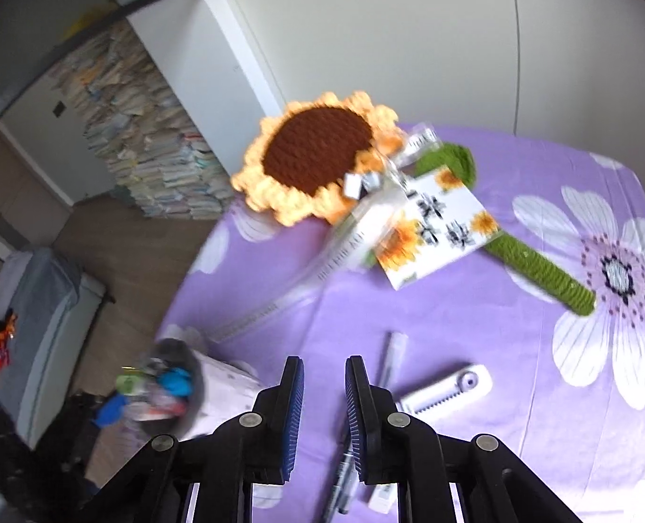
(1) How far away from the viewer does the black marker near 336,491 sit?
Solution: 16.0 cm
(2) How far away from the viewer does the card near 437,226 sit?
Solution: 23.5 cm
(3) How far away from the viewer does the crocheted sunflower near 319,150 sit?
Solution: 28.4 cm
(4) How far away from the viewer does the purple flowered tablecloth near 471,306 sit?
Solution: 21.6 cm
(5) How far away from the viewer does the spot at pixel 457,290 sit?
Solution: 22.8 cm
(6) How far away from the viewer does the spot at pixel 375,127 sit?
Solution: 30.6 cm
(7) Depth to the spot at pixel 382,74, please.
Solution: 49.9 cm
